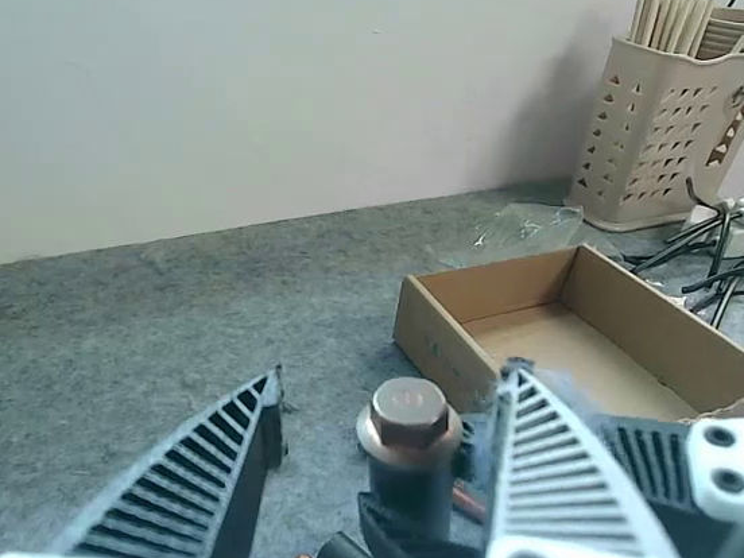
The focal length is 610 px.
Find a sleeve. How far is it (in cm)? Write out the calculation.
Location: (409, 488)
Opposite edges: (397, 512), (416, 378)
Apparent size = √((416 - 397)² + (512 - 378)²) = 135 px
Actual size ≈ 2.8 cm
Distance = focal length · actual size / apparent size = 610 · 2.8 / 135 = 12.7 cm
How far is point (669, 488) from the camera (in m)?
0.12
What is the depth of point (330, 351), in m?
0.40
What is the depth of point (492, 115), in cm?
57.8
